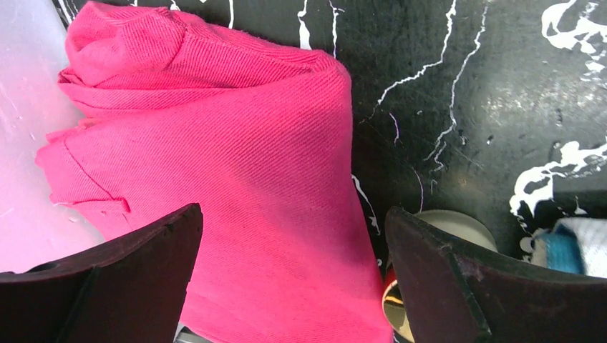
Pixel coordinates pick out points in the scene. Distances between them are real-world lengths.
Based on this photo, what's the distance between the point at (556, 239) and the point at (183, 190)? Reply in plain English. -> Looks like 18.8 centimetres.
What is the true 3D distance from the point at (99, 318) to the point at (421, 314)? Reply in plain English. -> It's about 9.7 centimetres.
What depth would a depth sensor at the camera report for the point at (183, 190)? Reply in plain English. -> Looks like 18.3 centimetres.
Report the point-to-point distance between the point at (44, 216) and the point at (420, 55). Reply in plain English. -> Just about 28.2 centimetres.
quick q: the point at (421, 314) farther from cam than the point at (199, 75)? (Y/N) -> N
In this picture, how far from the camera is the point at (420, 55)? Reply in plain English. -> It's 13.5 centimetres away.
